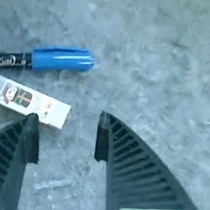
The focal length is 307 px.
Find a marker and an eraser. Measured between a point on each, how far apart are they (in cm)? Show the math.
Marker: at (33, 61), depth ≈ 20.4 cm
Eraser: at (20, 99), depth ≈ 19.3 cm
Gap in the image plane ≈ 2.6 cm
Depth gap = 20.4 − 19.3 = 1.1 cm
Total distance = √(gap in the image plane² + depth gap²) = √(2.6² + 1.1²) = 2.8 cm
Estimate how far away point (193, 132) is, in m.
0.205
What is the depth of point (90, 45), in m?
0.217
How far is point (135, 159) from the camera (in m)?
0.099
